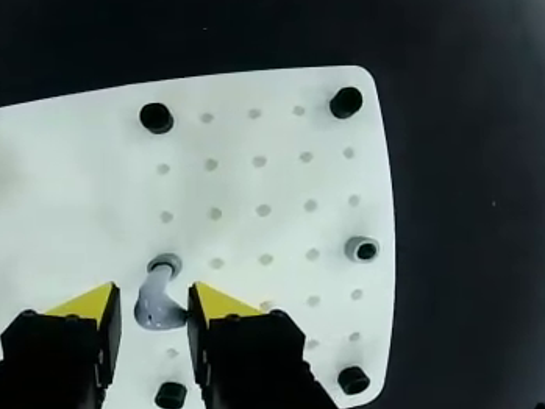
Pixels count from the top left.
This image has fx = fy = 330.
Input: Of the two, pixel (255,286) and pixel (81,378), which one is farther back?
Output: Pixel (255,286)
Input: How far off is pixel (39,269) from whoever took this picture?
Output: 120 millimeters
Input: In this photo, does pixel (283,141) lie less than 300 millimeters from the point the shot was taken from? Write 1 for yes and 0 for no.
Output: 1
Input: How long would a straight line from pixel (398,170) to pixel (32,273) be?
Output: 175 millimeters
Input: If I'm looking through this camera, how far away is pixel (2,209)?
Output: 117 millimeters
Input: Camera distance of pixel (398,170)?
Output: 147 millimeters
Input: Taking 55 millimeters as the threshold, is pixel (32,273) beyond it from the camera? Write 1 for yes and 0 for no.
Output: 1
